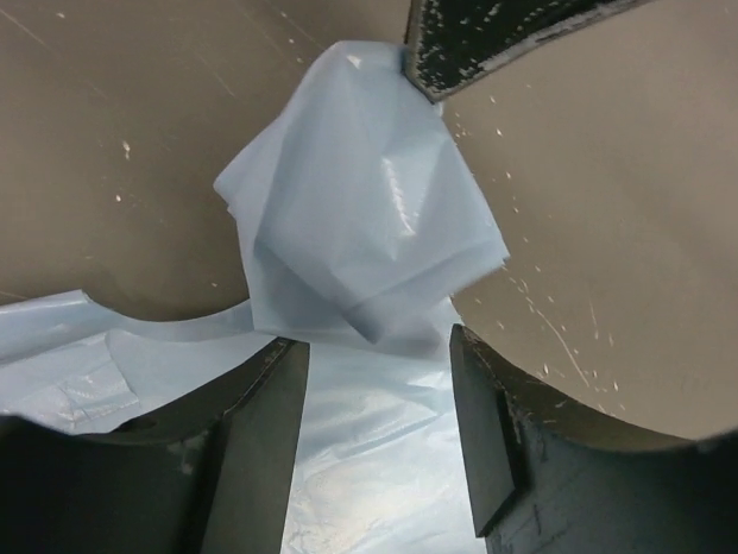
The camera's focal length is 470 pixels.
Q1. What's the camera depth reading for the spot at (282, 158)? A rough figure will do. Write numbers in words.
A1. Ten centimetres

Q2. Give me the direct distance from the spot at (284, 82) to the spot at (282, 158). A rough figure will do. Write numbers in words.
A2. Eleven centimetres

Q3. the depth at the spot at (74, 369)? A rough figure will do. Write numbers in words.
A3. Seventeen centimetres

